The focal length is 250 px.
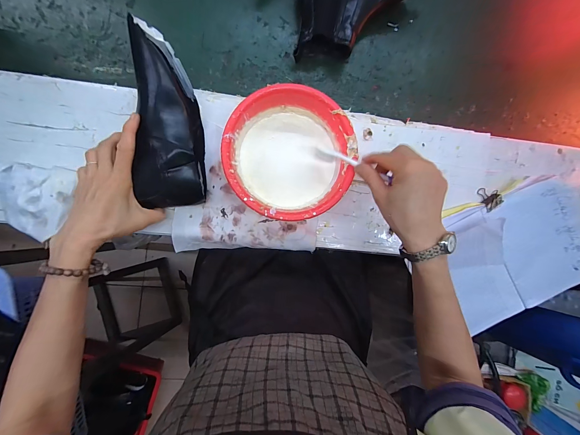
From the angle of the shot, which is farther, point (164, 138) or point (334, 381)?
point (164, 138)

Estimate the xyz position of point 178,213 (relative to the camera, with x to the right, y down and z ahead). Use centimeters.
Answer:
(-18.1, -0.6, 41.1)

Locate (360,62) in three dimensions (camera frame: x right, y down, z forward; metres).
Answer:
(0.135, -0.296, 0.486)

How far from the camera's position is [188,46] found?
45.7cm

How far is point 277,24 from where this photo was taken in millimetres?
475

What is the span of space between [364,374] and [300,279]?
0.784 ft

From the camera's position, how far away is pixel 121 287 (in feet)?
3.62

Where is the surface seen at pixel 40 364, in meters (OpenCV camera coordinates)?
(-0.283, 0.166, 0.286)

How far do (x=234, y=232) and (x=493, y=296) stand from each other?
1.617ft

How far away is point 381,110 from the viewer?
0.49 meters

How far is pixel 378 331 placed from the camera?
70.0 cm

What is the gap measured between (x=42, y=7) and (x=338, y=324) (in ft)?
2.45

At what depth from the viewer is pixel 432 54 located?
51.6 centimetres

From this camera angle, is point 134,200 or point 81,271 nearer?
point 81,271

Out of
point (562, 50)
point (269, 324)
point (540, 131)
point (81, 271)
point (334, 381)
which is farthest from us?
point (562, 50)

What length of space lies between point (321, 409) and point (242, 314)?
8.64 inches

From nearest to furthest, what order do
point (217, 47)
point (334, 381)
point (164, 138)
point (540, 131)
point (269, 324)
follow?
point (334, 381) < point (164, 138) < point (269, 324) < point (217, 47) < point (540, 131)

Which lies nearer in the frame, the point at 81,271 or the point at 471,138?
the point at 81,271

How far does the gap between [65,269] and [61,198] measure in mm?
137

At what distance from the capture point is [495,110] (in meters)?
0.51

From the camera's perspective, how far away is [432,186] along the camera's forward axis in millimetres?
292

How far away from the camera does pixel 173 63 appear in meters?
0.38

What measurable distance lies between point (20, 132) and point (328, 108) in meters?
0.47
